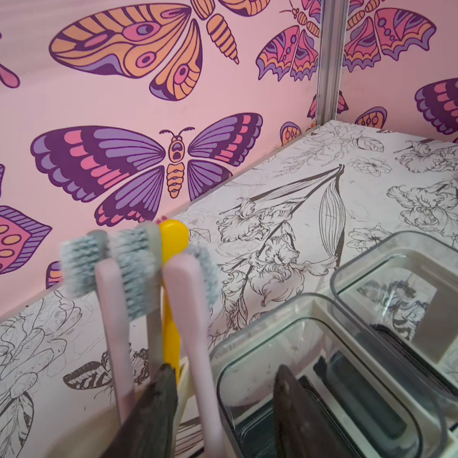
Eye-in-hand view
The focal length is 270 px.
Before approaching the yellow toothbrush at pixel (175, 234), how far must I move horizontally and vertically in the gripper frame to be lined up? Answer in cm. Left by 1.8 centimeters / up by 4.3 centimeters
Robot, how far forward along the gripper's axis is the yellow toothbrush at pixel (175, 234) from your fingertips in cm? About 2.2 centimeters
